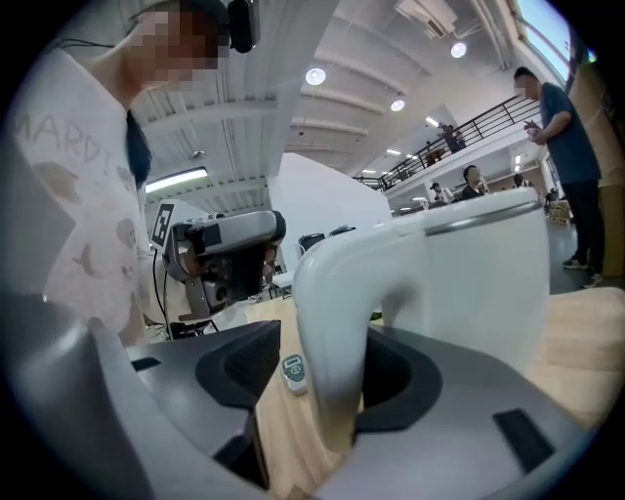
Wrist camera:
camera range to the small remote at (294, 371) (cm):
25
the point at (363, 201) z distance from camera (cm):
434
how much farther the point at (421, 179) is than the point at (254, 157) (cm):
238
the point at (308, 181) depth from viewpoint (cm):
342
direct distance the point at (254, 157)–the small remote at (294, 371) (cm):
293
